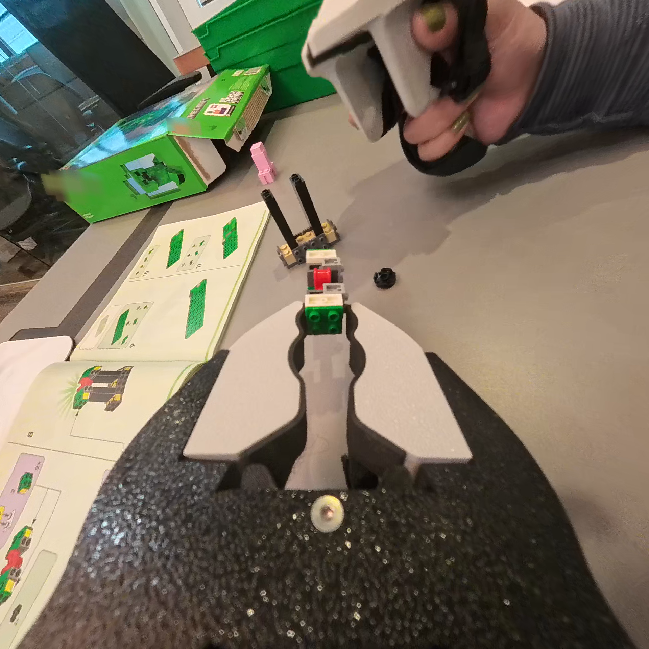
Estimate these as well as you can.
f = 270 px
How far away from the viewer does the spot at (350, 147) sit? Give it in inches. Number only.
13
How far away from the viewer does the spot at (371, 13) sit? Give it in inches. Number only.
5
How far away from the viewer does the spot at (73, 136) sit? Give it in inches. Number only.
99
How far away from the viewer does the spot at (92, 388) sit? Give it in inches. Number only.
8
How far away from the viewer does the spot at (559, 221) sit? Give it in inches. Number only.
7
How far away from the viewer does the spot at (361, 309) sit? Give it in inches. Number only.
5
